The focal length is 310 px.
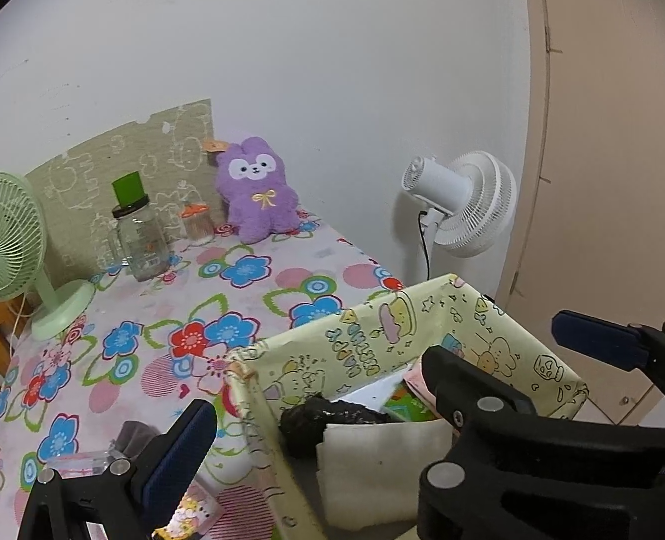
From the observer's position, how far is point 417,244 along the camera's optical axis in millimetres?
968

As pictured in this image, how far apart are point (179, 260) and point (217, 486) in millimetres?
432

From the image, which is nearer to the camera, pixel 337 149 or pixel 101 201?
pixel 101 201

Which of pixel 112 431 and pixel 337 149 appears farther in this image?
pixel 337 149

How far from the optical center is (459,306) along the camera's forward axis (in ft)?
0.786

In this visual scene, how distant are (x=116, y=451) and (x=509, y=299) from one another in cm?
143.2

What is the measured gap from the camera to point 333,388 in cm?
23.3

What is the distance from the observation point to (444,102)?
0.754m

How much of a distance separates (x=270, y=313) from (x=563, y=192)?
1056 mm

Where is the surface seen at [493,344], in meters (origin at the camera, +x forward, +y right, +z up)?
(0.207, 0.123, -0.054)

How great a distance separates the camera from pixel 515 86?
81.9cm

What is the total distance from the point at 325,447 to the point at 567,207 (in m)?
1.122

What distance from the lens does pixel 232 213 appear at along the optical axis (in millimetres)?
542

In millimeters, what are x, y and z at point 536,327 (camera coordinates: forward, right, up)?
(1110, 891, -221)

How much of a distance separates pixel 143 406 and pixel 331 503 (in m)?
0.233

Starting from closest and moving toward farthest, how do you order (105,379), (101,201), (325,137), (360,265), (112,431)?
1. (112,431)
2. (105,379)
3. (360,265)
4. (101,201)
5. (325,137)

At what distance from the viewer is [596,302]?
0.792m

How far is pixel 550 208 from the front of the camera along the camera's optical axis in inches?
35.85

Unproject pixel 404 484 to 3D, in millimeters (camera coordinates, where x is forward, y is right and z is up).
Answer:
(150, 44, -129)

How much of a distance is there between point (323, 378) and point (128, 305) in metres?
0.381

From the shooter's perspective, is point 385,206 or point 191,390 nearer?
point 191,390

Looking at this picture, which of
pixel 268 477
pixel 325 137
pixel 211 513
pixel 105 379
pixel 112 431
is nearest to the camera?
pixel 268 477

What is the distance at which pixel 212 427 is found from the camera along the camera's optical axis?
0.322 feet
